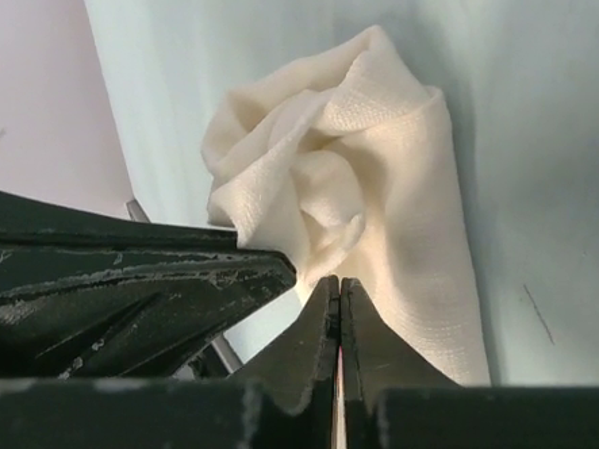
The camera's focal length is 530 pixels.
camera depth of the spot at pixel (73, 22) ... 55 centimetres
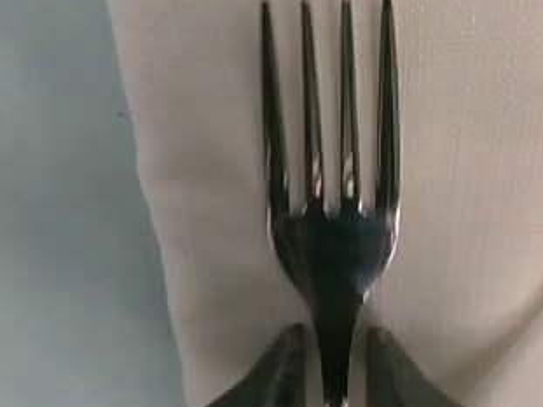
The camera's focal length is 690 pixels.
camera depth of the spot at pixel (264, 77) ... 12 centimetres
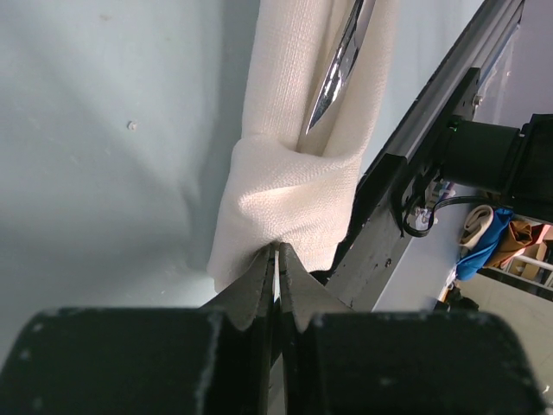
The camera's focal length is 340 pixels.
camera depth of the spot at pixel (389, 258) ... 33 centimetres
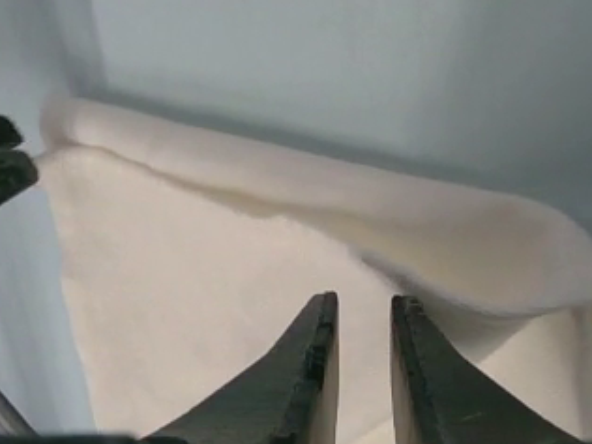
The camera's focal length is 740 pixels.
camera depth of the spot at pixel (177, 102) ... 24 centimetres
